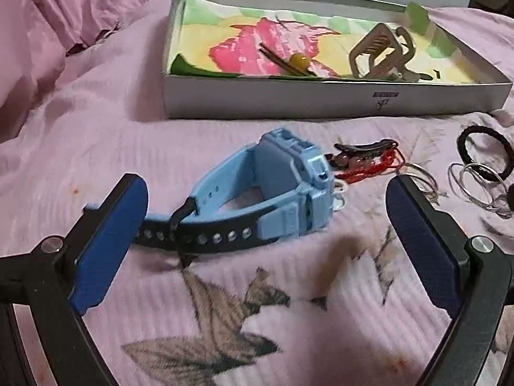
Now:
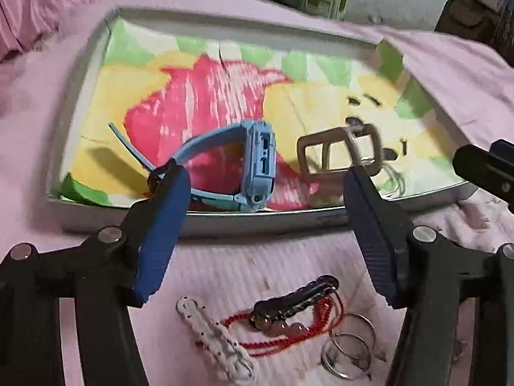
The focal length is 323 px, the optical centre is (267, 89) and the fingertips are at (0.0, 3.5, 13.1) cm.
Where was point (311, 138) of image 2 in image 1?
[359, 49]
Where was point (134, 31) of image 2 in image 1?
[204, 2]
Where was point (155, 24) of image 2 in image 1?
out of view
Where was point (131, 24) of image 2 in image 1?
out of view
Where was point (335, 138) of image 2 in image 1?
[379, 50]
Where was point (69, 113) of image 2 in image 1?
[168, 42]
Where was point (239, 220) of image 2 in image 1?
[314, 91]
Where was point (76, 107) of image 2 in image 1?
[171, 40]
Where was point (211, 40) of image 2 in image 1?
[267, 9]
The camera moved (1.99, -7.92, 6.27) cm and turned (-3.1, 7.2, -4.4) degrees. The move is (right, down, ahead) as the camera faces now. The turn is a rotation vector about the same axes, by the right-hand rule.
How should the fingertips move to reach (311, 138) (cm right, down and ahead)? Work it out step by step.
Match in image 1: (359, 49)
Lens distortion: small
Corrected for the turn = (359, 49) rotated by (3.1, -7.2, 4.4) degrees = (320, 38)
Disparity in y = 38 - 138 = -100 px
Pixels from centre = 38 - 89 = -51 px
Depth = (focal length * move down - pixels from centre * move ahead) / disparity = (323 * (-7.92) - (-51) * 6.27) / (-100) = (-2558.16 - (-319.77)) / (-100) = -2238.39 / (-100) = 22.4 cm
Right of the camera = (x - centre x) * depth / focal length = (311 - 267) * 22.4 / 323 = 3.1 cm
Down from the camera = (y - centre y) * depth / focal length = (138 - 89) * 22.4 / 323 = 3.4 cm
From the fingertips = (right, down, depth) - fingertips = (3.1, 3.4, 22.4) - (0.0, 3.5, 13.1) = (3.1, -0.1, 9.3) cm
Would closing now pinch that exact spot? no
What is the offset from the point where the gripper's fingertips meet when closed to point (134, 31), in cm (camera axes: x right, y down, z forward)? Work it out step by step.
Match in image 1: (204, 2)
Lens distortion: significant, but it mostly cancels in the depth
Corrected for the turn = (204, 2) rotated by (3.1, -7.2, 4.4) degrees = (167, -27)
Disparity in y = -27 - 31 = -58 px
Pixels from centre = -27 - 89 = -116 px
Depth = (focal length * move down - pixels from centre * move ahead) / disparity = (323 * (-7.92) - (-116) * 6.27) / (-58) = (-2558.16 - (-727.32)) / (-58) = -1830.84 / (-58) = 31.6 cm
Right of the camera ~ -13.9 cm
Down from the camera ~ -6.1 cm
From the fingertips = (right, down, depth) - fingertips = (-13.9, -6.1, 31.6) - (0.0, 3.5, 13.1) = (-13.9, -9.6, 18.5) cm
Would closing now pinch that exact spot? no
